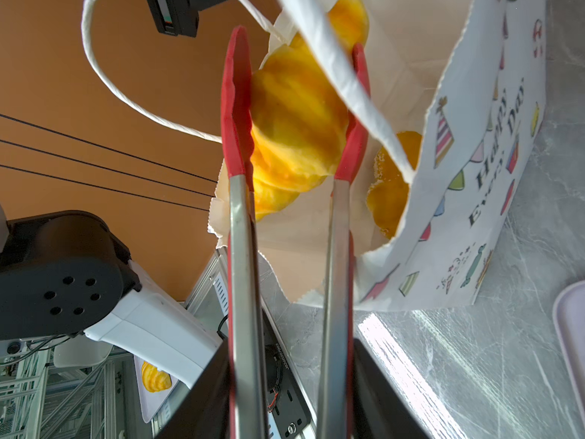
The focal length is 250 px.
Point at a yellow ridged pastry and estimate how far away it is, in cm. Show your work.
Position in the image: (155, 379)
Endpoints: (141, 373), (168, 388)
Span in the image = sqrt((168 - 141)**2 + (388 - 373)**2) = 31 px
Real span ~ 9.0 cm
Depth = focal length * real span / span in the image = 250 * 9.0 / 31 = 72.6 cm
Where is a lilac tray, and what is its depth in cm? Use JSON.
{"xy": [583, 298], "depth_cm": 22.7}
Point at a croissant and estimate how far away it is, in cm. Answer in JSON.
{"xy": [298, 112], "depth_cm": 11.1}
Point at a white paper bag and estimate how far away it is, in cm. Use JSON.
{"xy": [459, 47], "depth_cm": 8.9}
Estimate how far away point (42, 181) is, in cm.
40.4
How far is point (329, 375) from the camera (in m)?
0.071
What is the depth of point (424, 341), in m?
0.307
